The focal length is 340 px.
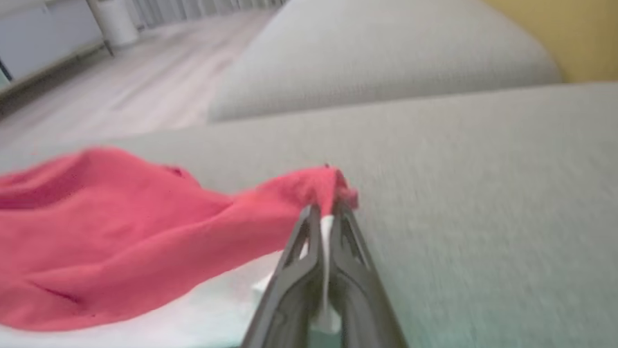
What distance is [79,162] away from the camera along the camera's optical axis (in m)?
0.216

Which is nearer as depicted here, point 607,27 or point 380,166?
point 380,166

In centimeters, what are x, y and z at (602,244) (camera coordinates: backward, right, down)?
(-15.7, 14.3, 3.4)

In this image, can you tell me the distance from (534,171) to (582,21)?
403mm

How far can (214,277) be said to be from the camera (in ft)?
0.494

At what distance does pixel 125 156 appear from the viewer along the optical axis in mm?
215

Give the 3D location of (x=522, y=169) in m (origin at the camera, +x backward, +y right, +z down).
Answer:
(-0.212, 0.136, -0.003)

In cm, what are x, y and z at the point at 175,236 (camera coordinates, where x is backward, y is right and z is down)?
(-15.9, -6.1, 2.9)

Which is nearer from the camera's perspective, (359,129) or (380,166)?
(380,166)

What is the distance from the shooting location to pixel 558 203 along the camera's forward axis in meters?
0.183

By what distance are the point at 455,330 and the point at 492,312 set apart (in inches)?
0.75

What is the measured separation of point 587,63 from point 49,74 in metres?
3.224

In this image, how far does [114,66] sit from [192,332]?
2.786 metres

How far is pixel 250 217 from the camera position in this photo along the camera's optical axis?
16.0 centimetres

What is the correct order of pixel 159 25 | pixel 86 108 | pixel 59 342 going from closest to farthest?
pixel 59 342 < pixel 86 108 < pixel 159 25

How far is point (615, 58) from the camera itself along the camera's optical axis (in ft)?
1.370

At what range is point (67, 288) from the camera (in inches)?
6.26

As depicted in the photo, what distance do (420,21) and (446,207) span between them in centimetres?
51.5

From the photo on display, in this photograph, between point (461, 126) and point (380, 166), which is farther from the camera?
point (461, 126)

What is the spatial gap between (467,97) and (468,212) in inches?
6.94

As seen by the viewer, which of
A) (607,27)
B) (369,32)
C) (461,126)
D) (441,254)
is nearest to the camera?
(441,254)

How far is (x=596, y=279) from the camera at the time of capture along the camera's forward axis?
143 millimetres

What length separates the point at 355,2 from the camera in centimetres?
80.3
